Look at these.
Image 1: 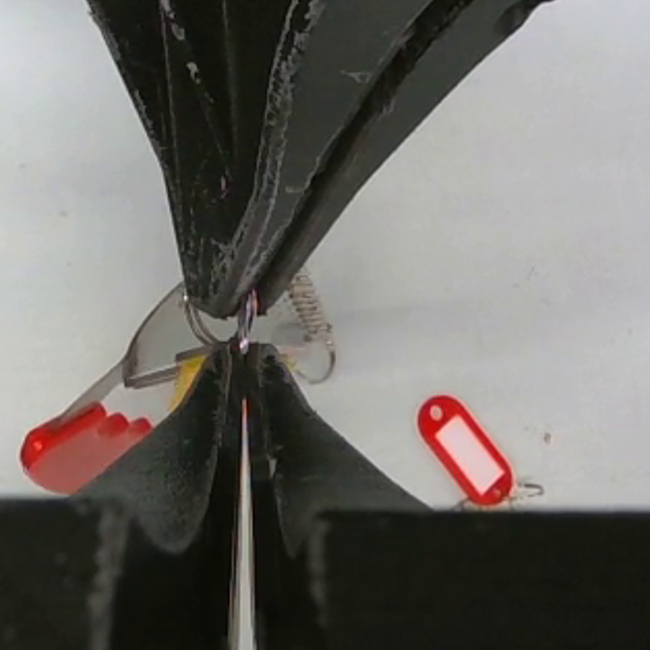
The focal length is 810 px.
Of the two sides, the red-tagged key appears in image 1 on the right.
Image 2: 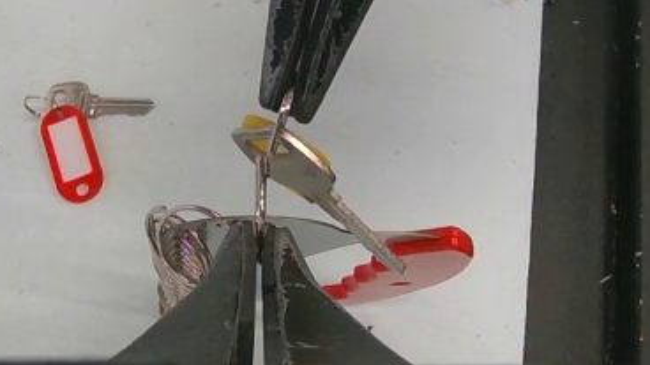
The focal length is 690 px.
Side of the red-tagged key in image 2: left.
